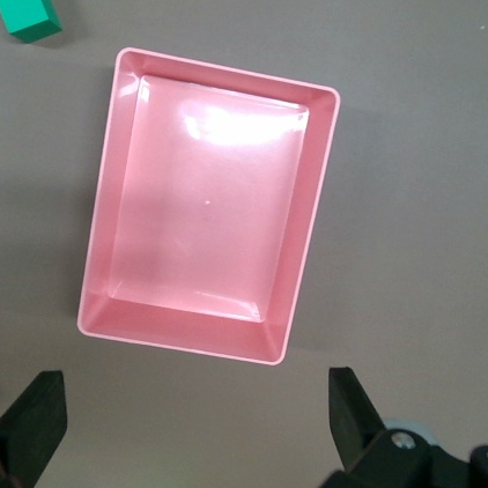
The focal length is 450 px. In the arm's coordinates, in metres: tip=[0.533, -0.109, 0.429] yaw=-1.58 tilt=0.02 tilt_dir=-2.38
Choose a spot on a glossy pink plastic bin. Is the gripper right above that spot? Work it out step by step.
Glossy pink plastic bin: at (215, 159)
Going straight down, the gripper lands at: (210, 214)
Offset right in the image ~ 0.007 m
Offset up in the image ~ 0.072 m
Image right, in the arm's axes = (cos(yaw), sin(yaw)) = (cos(-1.58), sin(-1.58)) = (-0.009, -1.000)
Image up, in the arm's axes = (-sin(yaw), cos(yaw)) = (1.000, -0.009)
Move = offset right * image right + offset up * image up = 0.007 * (-0.009, -1.000) + 0.072 * (1.000, -0.009) = (0.072, -0.008) m
Goal = tip + move = (0.533, -0.109) + (0.072, -0.008) = (0.605, -0.117) m
Length of the move = sqrt(0.072**2 + (-0.008)**2) = 0.072 m
Lined up (within 0.02 m)? 0.072 >= 0.02, so no
